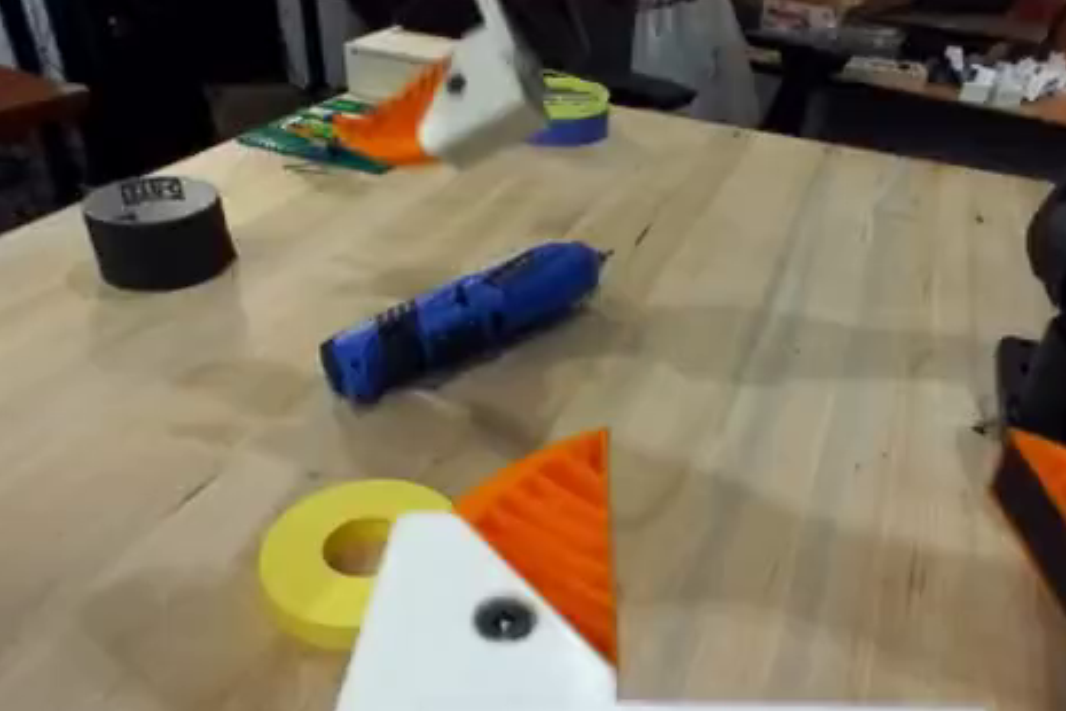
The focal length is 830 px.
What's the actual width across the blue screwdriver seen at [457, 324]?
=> 4.9 centimeters
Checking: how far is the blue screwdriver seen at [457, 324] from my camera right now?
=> 49.7 centimeters
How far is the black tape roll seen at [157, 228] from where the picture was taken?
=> 53.9 centimeters
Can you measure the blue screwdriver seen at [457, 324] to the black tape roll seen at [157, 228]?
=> 21.7 centimeters
